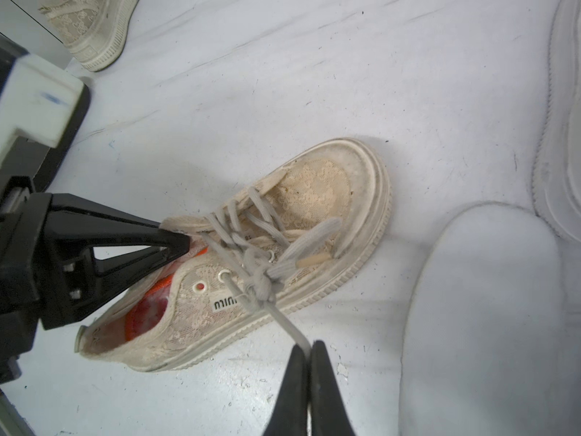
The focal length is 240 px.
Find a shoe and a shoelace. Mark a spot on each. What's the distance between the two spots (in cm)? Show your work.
Shoe: at (275, 238), depth: about 18.0 cm
Shoelace: at (246, 261), depth: about 15.7 cm
Gap in the image plane: about 1.9 cm
Depth gap = 18.0 - 15.7 = 2.3 cm
Straight-line distance = sqrt(gap in the image plane^2 + depth gap^2) = sqrt(1.9^2 + 2.3^2) = 3.0 cm
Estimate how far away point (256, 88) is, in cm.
29.9
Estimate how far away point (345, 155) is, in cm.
19.6
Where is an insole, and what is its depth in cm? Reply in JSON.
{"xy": [483, 327], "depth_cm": 16.3}
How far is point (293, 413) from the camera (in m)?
0.062
